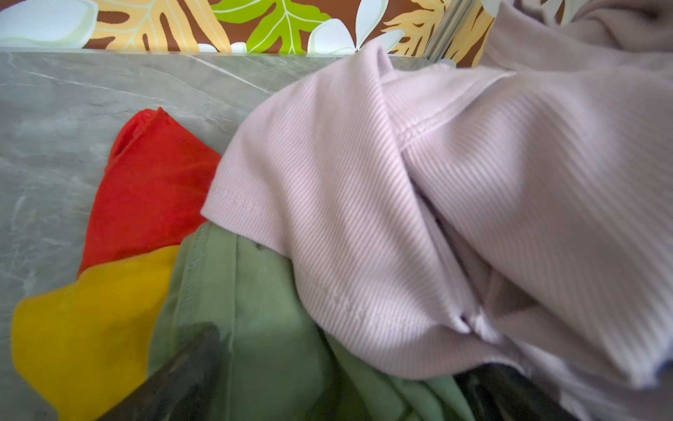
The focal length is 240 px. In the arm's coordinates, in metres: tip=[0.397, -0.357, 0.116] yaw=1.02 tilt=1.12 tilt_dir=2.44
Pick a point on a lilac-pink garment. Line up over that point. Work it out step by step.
Lilac-pink garment: pixel (468, 154)
Going straight down, the gripper lands at: (293, 367)
Error right in the image: about 0.019 m
Error up in the image: about 0.035 m
Image right, in the arm's axes = (cos(yaw), sin(yaw)) = (cos(1.02), sin(1.02)) = (0.523, 0.852)
Image up, in the arm's axes = (-sin(yaw), cos(yaw)) = (-0.852, 0.523)
Move = error right * image right + error up * image up = 0.019 * (0.523, 0.852) + 0.035 * (-0.852, 0.523) = (-0.020, 0.034) m
Goal = tip + move = (0.397, -0.357) + (-0.020, 0.034) = (0.377, -0.323) m
Distance to move = sqrt((-0.020)^2 + 0.034^2) = 0.039 m
Lined up before moving (within 0.02 m)? 0.039 >= 0.02, so no
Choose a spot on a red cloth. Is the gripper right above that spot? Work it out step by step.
Red cloth: pixel (160, 170)
Going straight down, the gripper lands at: (293, 367)
Error right in the image: about -0.118 m
Error up in the image: about 0.116 m
Image right, in the arm's axes = (cos(yaw), sin(yaw)) = (cos(1.02), sin(1.02)) = (0.523, 0.852)
Image up, in the arm's axes = (-sin(yaw), cos(yaw)) = (-0.852, 0.523)
Move = error right * image right + error up * image up = -0.118 * (0.523, 0.852) + 0.116 * (-0.852, 0.523) = (-0.161, -0.040) m
Goal = tip + move = (0.397, -0.357) + (-0.161, -0.040) = (0.236, -0.397) m
Distance to move = sqrt((-0.161)^2 + (-0.040)^2) = 0.166 m
Lined up (within 0.02 m)? 0.166 >= 0.02, so no
